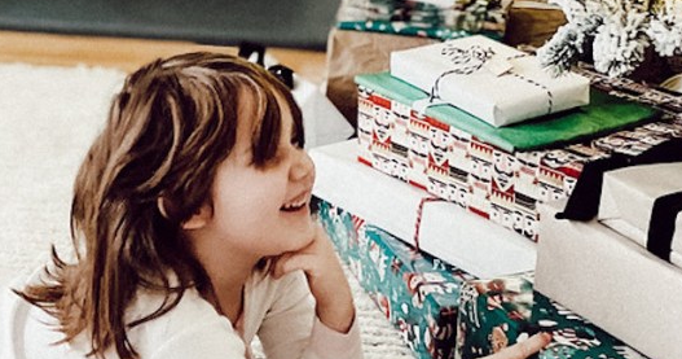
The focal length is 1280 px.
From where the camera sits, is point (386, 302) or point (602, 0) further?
point (386, 302)

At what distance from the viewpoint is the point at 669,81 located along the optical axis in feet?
5.46

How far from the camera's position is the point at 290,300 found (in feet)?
4.44

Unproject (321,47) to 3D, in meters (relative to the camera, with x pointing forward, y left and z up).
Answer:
(2.66, 0.04, 0.27)

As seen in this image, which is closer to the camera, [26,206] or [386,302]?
[386,302]

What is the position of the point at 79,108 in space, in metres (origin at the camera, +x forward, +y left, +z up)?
(2.28, 0.47, 0.13)

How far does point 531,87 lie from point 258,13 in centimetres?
145

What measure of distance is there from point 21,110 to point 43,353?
109 centimetres

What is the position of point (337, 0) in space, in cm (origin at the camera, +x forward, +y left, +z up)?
(293, 1, 41)

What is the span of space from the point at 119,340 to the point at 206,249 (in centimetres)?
12

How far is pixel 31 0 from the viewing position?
2.87 meters

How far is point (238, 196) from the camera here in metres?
1.13

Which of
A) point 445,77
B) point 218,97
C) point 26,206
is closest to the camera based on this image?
point 218,97

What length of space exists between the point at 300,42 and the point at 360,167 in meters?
1.11

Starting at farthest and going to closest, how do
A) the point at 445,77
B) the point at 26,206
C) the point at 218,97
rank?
the point at 26,206
the point at 445,77
the point at 218,97

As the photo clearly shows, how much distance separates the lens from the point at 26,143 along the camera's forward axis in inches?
82.8

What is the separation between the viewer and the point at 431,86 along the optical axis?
1.52m

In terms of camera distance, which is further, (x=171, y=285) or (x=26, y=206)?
(x=26, y=206)

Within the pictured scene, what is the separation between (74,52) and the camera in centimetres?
262

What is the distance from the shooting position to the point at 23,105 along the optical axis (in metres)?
2.28

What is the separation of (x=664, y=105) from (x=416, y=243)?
1.08 ft

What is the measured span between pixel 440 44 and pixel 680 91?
0.30 metres

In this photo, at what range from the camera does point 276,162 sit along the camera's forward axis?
44.7 inches
